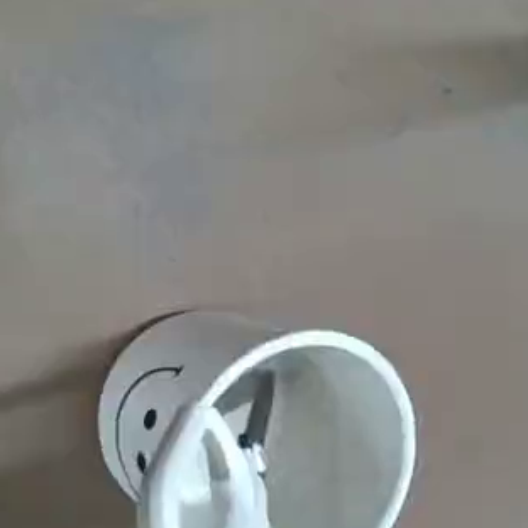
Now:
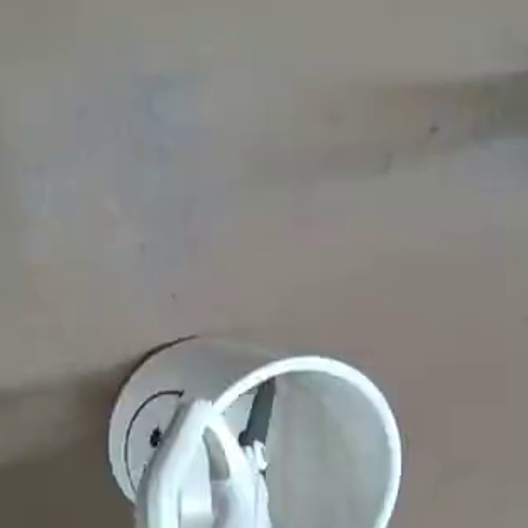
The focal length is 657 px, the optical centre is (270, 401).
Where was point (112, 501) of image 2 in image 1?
[102, 487]
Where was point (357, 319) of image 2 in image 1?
[364, 294]
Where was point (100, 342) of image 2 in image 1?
[90, 315]
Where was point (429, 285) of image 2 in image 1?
[438, 260]
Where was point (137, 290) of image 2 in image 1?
[131, 258]
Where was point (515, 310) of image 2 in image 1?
[525, 289]
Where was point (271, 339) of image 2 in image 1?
[273, 314]
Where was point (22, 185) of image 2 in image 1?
[5, 139]
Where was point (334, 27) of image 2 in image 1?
out of view
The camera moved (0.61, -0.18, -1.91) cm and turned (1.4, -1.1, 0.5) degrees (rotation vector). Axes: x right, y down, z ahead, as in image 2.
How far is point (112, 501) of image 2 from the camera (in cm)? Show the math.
Same point in image 1: (102, 487)
Lens distortion: small
Without the rotation = (102, 487) rotated by (-1.4, 1.1, -0.5) degrees = (116, 504)
Parallax in x = 116 - 112 = 4 px, too small to triangulate
Estimated depth ≈ 29.0 cm
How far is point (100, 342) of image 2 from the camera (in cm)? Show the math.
Same point in image 1: (90, 315)
Lens distortion: small
Without the rotation = (90, 315) rotated by (-1.4, 1.1, -0.5) degrees = (103, 333)
Parallax in y = 333 - 342 = -9 px, too small to triangulate
Estimated depth ≈ 27.2 cm
